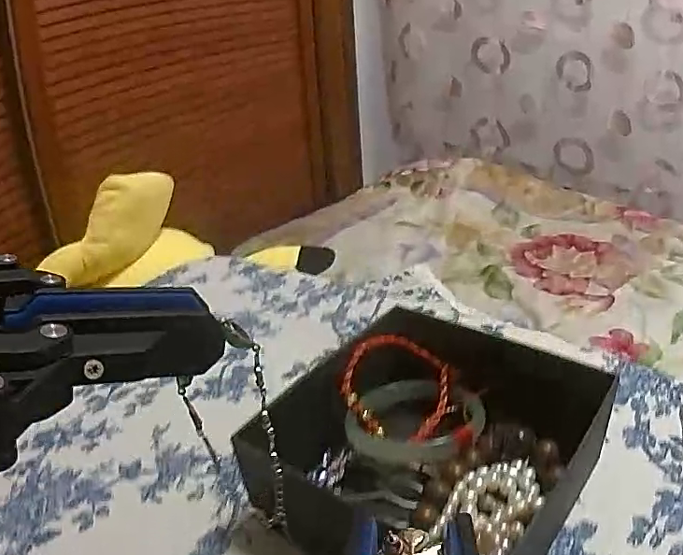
**Question:** From the black box located at (545,368), how far is the spot at pixel (94,321)? Roughly is fine. Tell me briefly.
**Answer:** Approximately 21 centimeters.

**Question:** Given the spot at pixel (186,92) and the black box located at (545,368), return the one farther from the camera. Answer in a sentence.
**Answer:** It's the spot at pixel (186,92).

**Question:** Tell me the distance from the camera to the spot at pixel (94,321). Roughly is fine. Tell me briefly.
**Answer:** Around 14 centimeters.

**Question:** Need depth of the spot at pixel (463,91) from the camera. Roughly is fine. Tell me briefly.
**Answer:** 214 centimeters.

**Question:** How much farther into the scene does the spot at pixel (505,219) lie than the spot at pixel (646,487)? Roughly is fine. Answer in a sentence.
**Answer:** The gap is 104 centimeters.

**Question:** Estimate how far from the lens the spot at pixel (15,176) is. Roughly is fine. Tell me briefly.
**Answer:** Roughly 85 centimeters.

